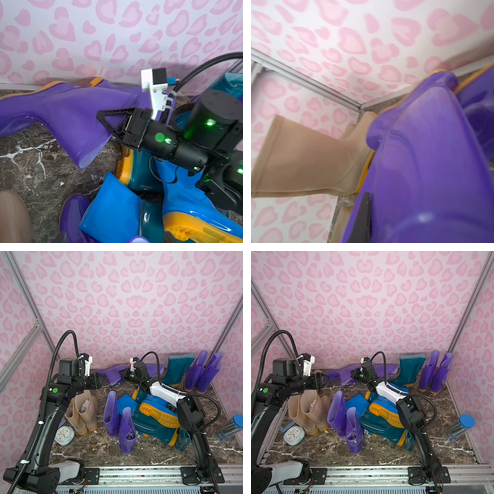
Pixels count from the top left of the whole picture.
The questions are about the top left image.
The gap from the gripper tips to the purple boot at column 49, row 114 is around 32.2cm.
